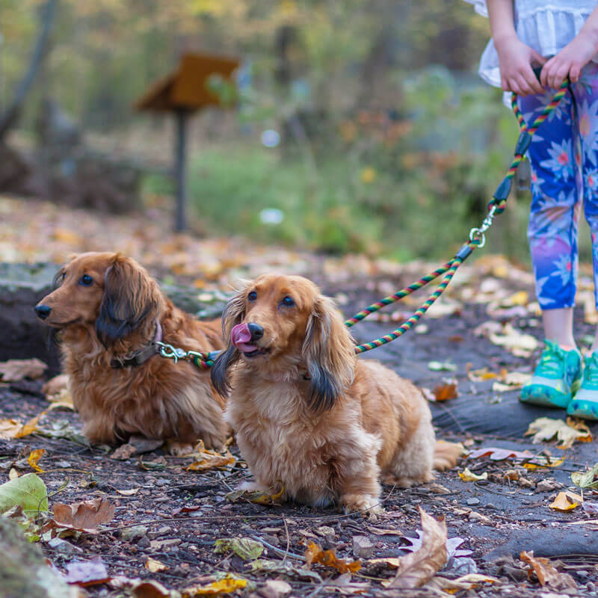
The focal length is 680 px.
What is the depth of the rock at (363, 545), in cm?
229.7
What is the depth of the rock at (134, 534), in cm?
236.9
